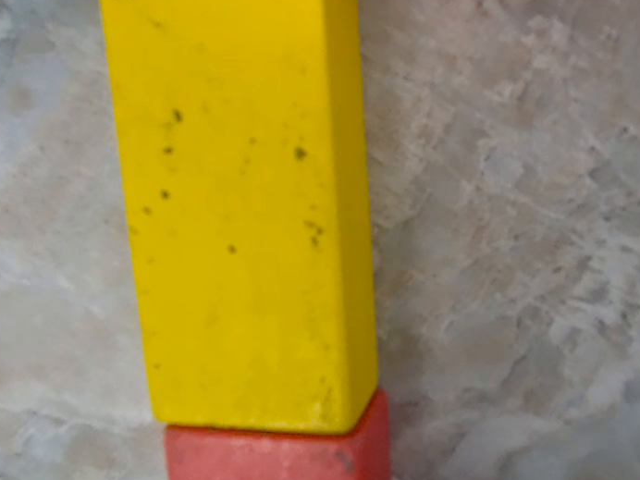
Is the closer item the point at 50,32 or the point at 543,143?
the point at 543,143

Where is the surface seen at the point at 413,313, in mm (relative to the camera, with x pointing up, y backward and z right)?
(-10, -96, 15)

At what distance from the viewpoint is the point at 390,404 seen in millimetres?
101

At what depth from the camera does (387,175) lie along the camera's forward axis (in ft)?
0.304

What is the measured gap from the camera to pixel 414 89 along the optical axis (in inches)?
3.48

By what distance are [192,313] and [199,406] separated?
0.012 metres

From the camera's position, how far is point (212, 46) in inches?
3.25

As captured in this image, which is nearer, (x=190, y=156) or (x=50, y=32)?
(x=190, y=156)

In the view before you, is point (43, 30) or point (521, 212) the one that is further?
point (43, 30)

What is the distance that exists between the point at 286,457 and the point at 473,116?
0.168ft

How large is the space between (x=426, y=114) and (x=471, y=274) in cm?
2.3

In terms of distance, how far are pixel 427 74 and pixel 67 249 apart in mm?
66

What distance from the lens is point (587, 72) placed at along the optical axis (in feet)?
0.258

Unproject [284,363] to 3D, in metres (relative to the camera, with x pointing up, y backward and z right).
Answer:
(-0.015, -0.088, -0.004)

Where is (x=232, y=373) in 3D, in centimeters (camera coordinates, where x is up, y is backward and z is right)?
(-1.7, -9.2, -1.1)

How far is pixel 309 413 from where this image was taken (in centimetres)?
8.9

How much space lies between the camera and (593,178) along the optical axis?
8.1 centimetres

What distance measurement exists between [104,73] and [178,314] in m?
0.038

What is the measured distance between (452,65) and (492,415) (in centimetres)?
5.0

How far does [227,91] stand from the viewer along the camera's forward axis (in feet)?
0.273

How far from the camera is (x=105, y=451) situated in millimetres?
123
